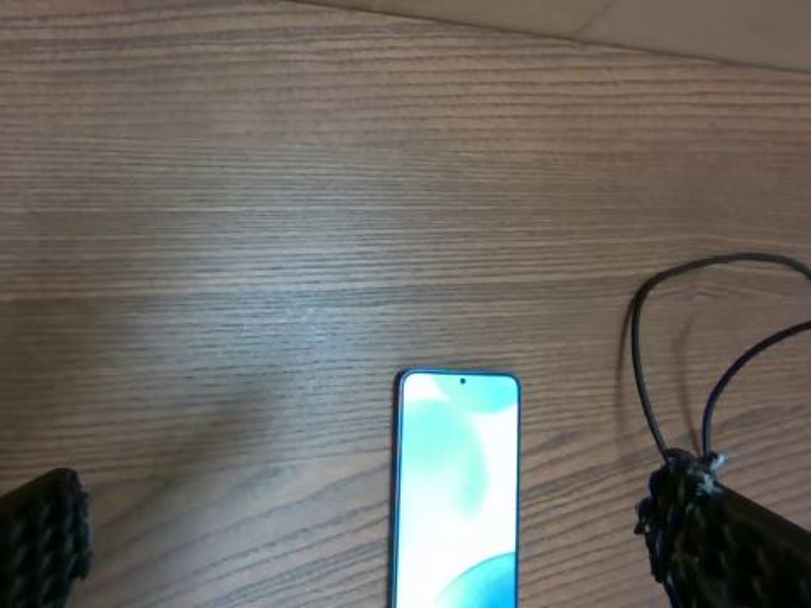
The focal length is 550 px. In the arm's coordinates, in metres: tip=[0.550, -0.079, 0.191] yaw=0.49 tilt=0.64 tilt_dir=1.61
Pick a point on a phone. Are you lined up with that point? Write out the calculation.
Phone: pixel (457, 416)
Spot straight below the gripper: (229, 409)
Gap right in the image ~ 0.124 m
Gap up in the image ~ -0.005 m
Image right, in the arm's axes = (cos(yaw), sin(yaw)) = (cos(0.49), sin(0.49)) = (0.882, 0.471)
Image up, in the arm's axes = (-sin(yaw), cos(yaw)) = (-0.471, 0.882)
Move = gap right * image right + gap up * image up = 0.124 * (0.882, 0.471) + (-0.005) * (-0.471, 0.882) = (0.112, 0.054) m
Target = tip + move = (0.550, -0.079) + (0.112, 0.054) = (0.662, -0.025) m
Length of the move = sqrt(0.112**2 + 0.054**2) = 0.124 m
Lined up (within 0.02 m)? 0.124 >= 0.02, so no
